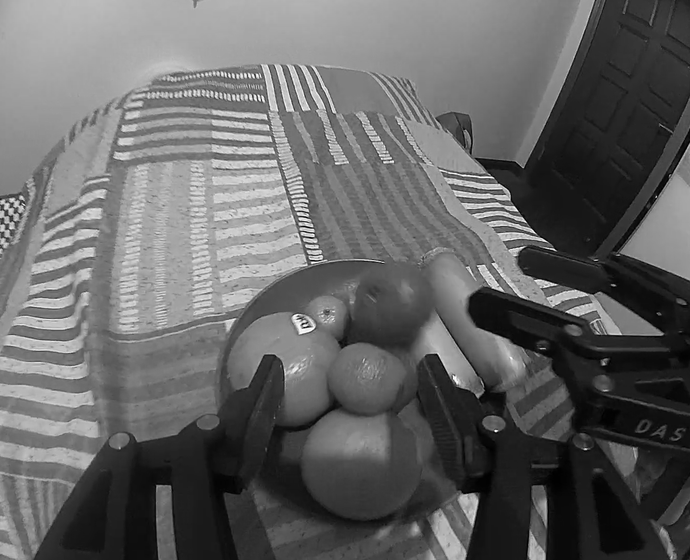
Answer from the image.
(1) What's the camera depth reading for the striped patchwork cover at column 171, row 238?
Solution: about 25.4 cm
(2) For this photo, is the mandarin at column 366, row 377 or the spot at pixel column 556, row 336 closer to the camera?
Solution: the spot at pixel column 556, row 336
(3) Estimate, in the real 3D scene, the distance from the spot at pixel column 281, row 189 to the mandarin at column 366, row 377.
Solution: about 23.6 cm
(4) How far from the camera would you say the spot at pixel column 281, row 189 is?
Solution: about 31.6 cm
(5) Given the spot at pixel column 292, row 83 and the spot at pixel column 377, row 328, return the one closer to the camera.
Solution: the spot at pixel column 377, row 328
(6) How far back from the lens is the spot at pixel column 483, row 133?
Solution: about 164.1 cm
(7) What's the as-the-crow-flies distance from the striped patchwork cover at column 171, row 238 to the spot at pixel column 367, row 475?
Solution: about 24.6 cm
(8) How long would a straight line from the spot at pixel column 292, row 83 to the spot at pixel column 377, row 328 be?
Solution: about 45.0 cm
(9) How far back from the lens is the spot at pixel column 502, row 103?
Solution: about 148.8 cm
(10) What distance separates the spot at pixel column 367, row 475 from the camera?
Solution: about 12.9 cm
